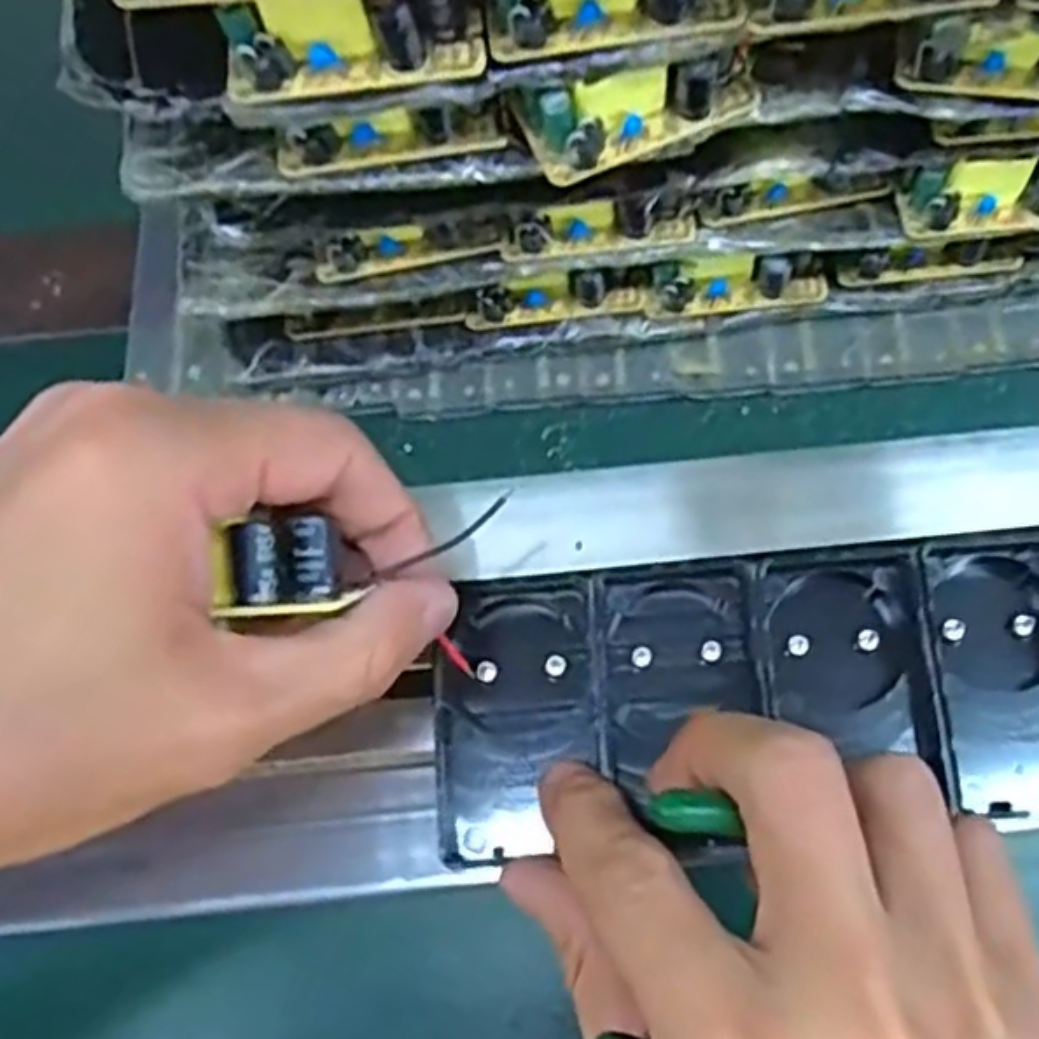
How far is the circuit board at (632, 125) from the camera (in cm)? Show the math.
Edges: (524, 139), (757, 93)
True size ≈ 6.4 cm
Size in pixels = sqrt((757 - 524)^2 + (139 - 93)^2) = 237 px
Focal length ≈ 1020 px
Distance from the camera = focal length * true size / size in pixels = 1020 * 6.4 / 237 = 27.5 cm
